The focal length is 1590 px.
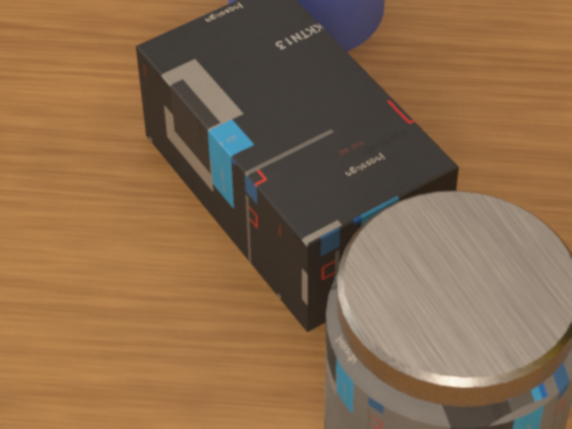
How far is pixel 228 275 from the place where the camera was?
668mm

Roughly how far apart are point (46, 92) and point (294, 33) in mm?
131

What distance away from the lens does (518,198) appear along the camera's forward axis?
693mm

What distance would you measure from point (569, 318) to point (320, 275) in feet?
0.477

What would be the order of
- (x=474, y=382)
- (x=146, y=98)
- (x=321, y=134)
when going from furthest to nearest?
1. (x=146, y=98)
2. (x=321, y=134)
3. (x=474, y=382)

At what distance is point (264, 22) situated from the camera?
2.238ft

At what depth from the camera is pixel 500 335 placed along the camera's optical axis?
1.630ft

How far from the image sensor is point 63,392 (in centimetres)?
63.2

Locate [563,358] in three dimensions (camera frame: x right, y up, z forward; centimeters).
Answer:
(8.8, -4.6, 50.4)

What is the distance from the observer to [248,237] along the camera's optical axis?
0.658 m

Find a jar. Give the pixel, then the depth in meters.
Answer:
(450, 319), 0.501 meters

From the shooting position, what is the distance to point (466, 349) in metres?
0.494

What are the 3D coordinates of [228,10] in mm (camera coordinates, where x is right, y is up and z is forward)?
(-25, 88, 687)

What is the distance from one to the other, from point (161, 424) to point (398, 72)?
0.712 feet

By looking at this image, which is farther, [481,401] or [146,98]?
[146,98]

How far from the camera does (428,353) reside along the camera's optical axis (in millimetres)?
493

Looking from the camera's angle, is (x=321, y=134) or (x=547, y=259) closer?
(x=547, y=259)

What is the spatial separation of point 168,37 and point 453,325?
23.3 cm
